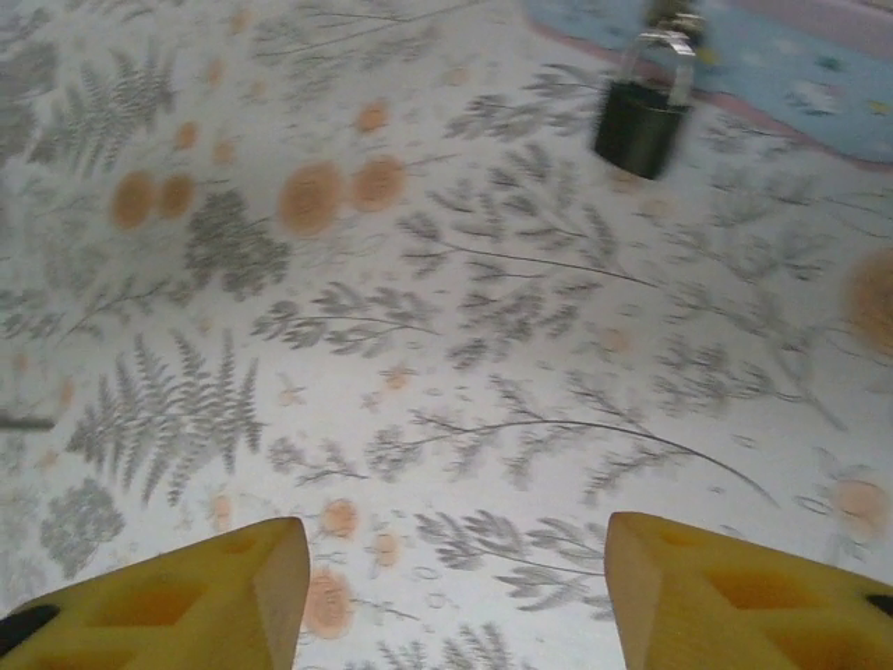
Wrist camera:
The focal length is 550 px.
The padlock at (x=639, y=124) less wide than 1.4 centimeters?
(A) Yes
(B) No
B
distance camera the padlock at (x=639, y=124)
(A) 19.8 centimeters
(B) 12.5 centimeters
A
